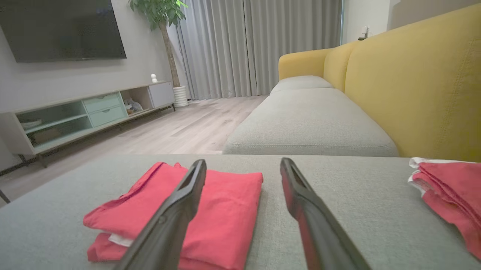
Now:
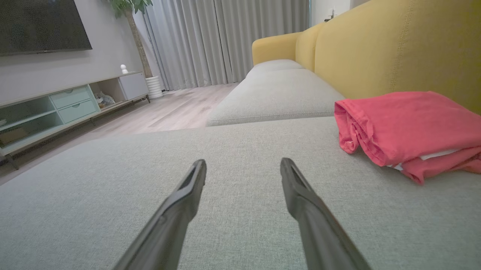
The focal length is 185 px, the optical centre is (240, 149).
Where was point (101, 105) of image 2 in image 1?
[129, 112]
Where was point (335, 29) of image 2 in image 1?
[370, 50]
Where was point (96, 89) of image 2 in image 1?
[126, 96]
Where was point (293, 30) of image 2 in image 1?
[322, 44]
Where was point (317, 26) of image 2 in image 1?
[350, 45]
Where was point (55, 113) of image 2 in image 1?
[86, 117]
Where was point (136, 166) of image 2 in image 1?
hidden
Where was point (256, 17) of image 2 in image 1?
[285, 32]
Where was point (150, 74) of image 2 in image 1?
[178, 84]
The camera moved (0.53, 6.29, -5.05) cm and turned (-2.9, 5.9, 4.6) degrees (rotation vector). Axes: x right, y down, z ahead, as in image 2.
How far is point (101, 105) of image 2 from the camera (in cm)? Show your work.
In image 1: (129, 112)
Lens distortion: small
With the camera's turn undone = (129, 112) rotated by (2.9, -5.9, -4.6) degrees = (97, 110)
Disparity in y = 110 − 105 = 5 px, too small to triangulate
Depth ≈ 228.3 cm
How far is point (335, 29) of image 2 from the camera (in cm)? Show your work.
In image 1: (370, 50)
Lens distortion: small
With the camera's turn undone = (370, 50) rotated by (2.9, -5.9, -4.6) degrees = (338, 35)
Disparity in y = 35 − 29 = 6 px, too small to triangulate
Depth ≈ 96.1 cm
